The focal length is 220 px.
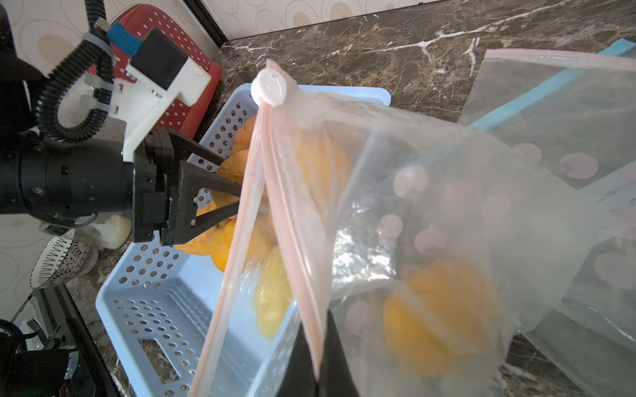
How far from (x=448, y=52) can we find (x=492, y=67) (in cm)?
6.4

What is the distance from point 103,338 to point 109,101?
0.405m

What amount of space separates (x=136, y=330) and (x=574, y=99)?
1.710ft

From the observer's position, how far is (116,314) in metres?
0.255

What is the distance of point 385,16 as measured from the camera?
0.415 metres

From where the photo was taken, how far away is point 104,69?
0.140m

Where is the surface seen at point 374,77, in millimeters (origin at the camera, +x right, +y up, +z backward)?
(93, 181, -360)

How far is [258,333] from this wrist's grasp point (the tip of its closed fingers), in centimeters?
20.2

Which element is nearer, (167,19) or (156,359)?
(156,359)

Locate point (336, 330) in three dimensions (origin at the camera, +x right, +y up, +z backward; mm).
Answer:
(7, -45, -82)

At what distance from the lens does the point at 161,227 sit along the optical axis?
187 millimetres

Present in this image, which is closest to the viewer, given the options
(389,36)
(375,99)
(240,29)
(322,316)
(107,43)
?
(322,316)

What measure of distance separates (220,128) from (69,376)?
42.0 cm

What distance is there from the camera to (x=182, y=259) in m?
0.344

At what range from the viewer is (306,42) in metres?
0.488

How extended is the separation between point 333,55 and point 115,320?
495 mm

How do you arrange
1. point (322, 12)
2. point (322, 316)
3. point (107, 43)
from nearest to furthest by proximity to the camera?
point (322, 316), point (107, 43), point (322, 12)

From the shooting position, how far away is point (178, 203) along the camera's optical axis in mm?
177

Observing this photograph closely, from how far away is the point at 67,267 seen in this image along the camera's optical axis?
1.344ft

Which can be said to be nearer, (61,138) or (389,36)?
(61,138)

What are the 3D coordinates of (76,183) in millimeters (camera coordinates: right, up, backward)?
(-170, 9, -157)

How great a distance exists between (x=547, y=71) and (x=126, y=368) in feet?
1.735

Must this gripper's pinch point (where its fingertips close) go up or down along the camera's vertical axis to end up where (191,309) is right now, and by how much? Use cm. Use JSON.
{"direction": "down", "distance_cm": 9.6}

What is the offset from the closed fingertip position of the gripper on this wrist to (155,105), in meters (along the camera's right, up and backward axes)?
(-0.118, 0.113, -0.066)

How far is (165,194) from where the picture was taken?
0.175m

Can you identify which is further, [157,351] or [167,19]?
[167,19]

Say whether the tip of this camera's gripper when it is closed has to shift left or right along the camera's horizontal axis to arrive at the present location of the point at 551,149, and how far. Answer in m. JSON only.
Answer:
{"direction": "right", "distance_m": 0.227}
